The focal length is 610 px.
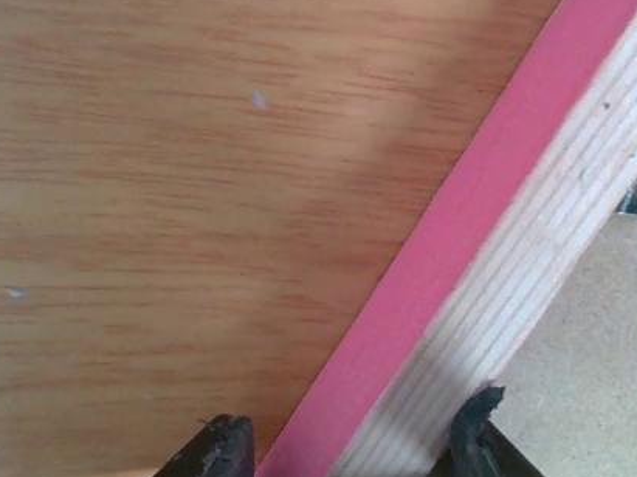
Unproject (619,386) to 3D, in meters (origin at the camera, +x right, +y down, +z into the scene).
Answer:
(0.060, 0.030, 0.118)

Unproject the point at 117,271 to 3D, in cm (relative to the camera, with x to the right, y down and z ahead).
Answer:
(-2.9, 0.5, 8.9)

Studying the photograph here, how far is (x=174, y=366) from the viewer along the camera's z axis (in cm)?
9.5

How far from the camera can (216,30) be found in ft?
0.265

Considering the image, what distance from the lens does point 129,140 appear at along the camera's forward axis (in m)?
0.083

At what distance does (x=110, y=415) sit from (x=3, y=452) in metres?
0.016

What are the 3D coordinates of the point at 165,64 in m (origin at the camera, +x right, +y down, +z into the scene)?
(-0.020, -0.023, 0.081)

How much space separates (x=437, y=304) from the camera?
83 mm

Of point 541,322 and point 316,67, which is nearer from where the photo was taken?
point 316,67

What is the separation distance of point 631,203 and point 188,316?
77 mm

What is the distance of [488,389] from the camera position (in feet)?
0.288

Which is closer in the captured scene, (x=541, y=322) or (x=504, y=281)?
(x=504, y=281)

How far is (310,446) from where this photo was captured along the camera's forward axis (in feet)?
0.303

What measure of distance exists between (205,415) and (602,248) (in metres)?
0.075

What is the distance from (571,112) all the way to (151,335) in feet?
0.222

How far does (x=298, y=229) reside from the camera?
9.2 centimetres

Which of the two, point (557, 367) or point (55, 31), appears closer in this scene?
point (55, 31)

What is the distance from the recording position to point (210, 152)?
0.282ft

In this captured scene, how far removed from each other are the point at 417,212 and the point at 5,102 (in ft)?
0.195

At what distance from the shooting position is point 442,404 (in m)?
0.086
